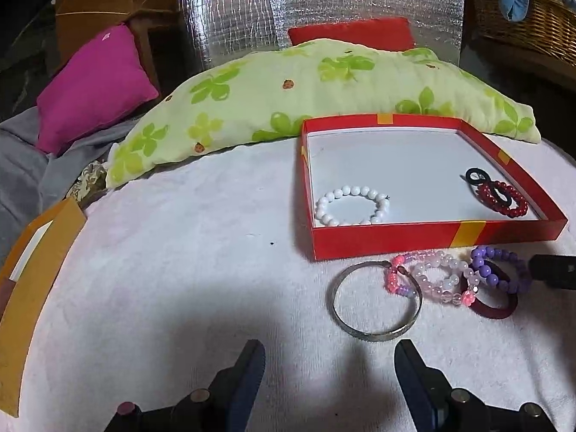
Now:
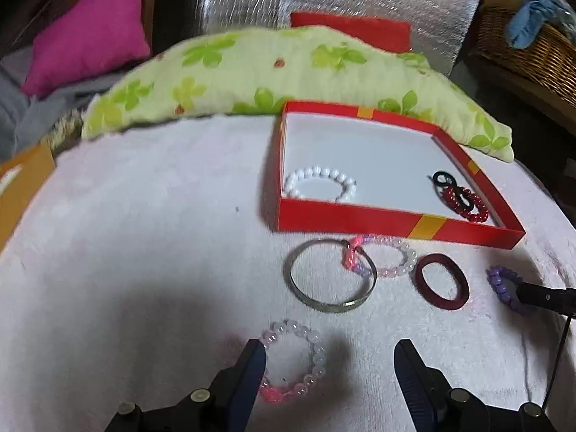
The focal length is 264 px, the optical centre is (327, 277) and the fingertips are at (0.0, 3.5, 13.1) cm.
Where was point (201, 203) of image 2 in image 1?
[236, 241]
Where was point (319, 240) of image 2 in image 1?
[359, 264]
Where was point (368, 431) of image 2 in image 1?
out of view
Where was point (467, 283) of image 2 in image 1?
[515, 287]
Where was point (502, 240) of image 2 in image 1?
[545, 231]
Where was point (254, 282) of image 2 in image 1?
[299, 318]
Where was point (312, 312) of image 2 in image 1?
[360, 343]
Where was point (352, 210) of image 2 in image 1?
[388, 228]
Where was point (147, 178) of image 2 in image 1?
[178, 221]
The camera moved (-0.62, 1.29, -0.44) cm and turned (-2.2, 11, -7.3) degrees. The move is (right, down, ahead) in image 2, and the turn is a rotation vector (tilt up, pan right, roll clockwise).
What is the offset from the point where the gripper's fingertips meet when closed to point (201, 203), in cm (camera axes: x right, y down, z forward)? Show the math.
Same point in image 1: (236, 241)
Lens distortion: too large to triangulate
Depth ≈ 21.2 cm
Right of the camera ≈ -11.4 cm
Down from the camera ≈ -6.7 cm
From the fingertips = (right, down, depth) - fingertips = (-11.4, -6.7, 21.2) - (0.0, 3.5, 13.1) = (-11.4, -10.2, 8.1) cm
Would the fingertips close on that exact spot? no
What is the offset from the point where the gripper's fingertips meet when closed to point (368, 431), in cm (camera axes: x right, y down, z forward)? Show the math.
Same point in image 1: out of view, so can't triangulate
Depth ≈ 13.4 cm
Right of the camera ≈ 2.4 cm
Down from the camera ≈ 9.0 cm
From the fingertips = (right, down, depth) - fingertips = (2.4, 9.0, 13.4) - (0.0, 3.5, 13.1) = (2.4, 5.5, 0.3) cm
Would the fingertips close on that exact spot? no
